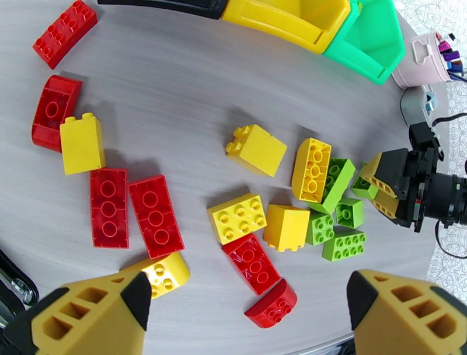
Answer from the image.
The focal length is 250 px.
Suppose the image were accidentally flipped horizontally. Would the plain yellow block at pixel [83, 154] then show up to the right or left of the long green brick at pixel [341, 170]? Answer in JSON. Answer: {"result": "right"}
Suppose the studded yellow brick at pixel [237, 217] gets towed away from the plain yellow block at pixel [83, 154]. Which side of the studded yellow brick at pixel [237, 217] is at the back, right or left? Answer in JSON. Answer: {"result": "left"}
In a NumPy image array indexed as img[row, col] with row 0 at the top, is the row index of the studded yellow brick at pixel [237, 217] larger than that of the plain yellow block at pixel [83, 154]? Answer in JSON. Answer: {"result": "yes"}
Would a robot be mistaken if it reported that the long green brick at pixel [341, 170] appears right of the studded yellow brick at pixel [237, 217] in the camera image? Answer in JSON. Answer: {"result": "no"}
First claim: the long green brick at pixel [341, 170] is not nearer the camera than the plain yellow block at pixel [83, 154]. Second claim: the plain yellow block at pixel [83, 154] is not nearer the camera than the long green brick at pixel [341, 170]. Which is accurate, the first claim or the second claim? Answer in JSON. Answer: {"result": "the first claim"}
